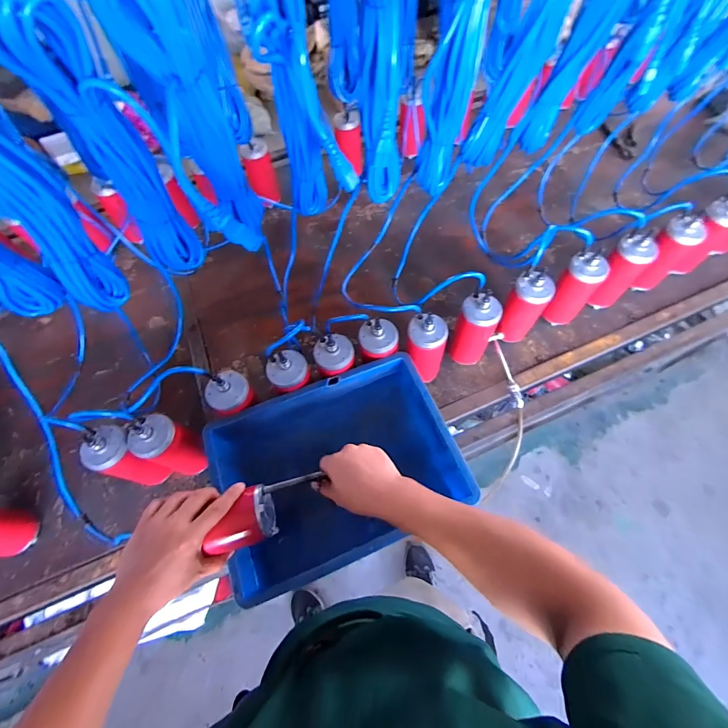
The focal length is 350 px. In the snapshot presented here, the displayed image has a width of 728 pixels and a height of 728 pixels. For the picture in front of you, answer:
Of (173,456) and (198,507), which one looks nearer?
(198,507)

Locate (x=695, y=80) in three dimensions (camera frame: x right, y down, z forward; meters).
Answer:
(0.660, -0.564, 0.701)

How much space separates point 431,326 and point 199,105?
463 mm

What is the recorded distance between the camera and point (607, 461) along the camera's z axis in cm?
144.3

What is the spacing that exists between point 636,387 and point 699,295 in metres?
0.74

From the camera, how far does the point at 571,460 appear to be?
1.44 m

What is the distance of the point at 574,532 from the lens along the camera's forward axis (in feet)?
4.32

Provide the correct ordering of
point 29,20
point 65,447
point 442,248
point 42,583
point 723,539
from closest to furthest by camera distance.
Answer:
1. point 29,20
2. point 42,583
3. point 65,447
4. point 442,248
5. point 723,539

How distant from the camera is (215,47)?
0.60 metres

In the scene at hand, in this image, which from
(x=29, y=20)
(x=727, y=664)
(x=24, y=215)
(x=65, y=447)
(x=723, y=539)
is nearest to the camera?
(x=29, y=20)

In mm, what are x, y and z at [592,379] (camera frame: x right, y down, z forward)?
(515, 35, 794)

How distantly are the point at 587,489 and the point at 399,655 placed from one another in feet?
4.46

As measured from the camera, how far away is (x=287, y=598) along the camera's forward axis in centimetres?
124.8

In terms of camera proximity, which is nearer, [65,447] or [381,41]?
[381,41]

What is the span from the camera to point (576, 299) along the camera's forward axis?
77.6 cm

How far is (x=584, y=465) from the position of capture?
4.649 feet

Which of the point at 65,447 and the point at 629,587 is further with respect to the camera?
the point at 629,587

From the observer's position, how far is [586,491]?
1.37m

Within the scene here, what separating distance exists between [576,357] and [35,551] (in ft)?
3.82

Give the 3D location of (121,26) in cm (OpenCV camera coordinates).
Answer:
(-20.8, -28.8, 30.1)

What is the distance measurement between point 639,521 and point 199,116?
5.618 ft

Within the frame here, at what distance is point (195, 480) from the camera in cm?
71.4

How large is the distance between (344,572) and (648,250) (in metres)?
1.33
